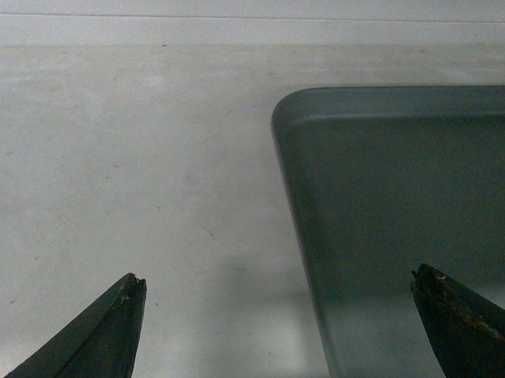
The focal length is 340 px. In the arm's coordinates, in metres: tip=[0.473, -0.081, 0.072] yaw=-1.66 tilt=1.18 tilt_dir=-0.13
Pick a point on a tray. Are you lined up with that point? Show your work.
Tray: pixel (393, 170)
Where the gripper would land if it went straight down: (259, 325)
Error right in the picture ≈ 0.081 m
Error up in the picture ≈ 0.086 m
Picture right, in the arm's axes = (cos(yaw), sin(yaw)) = (cos(-1.66), sin(-1.66)) = (-0.089, -0.996)
Picture up, in the arm's axes = (-sin(yaw), cos(yaw)) = (0.996, -0.089)
Move = error right × picture right + error up × picture up = 0.081 × (-0.089, -0.996) + 0.086 × (0.996, -0.089) = (0.078, -0.088) m
New position = tip + move = (0.473, -0.081) + (0.078, -0.088) = (0.551, -0.169) m
Distance to move = √(0.078² + (-0.088)²) = 0.118 m
Lined up (within 0.02 m)? 0.118 ≥ 0.02, so no
